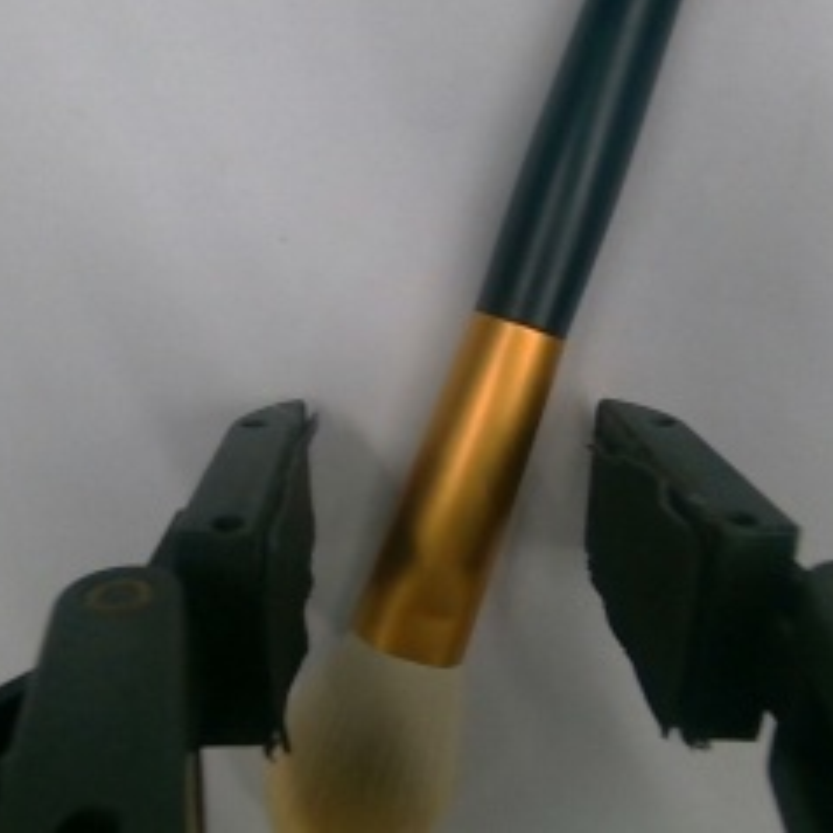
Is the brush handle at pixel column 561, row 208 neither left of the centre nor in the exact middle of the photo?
yes
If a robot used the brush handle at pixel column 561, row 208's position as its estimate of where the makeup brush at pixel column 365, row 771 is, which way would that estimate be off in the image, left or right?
right
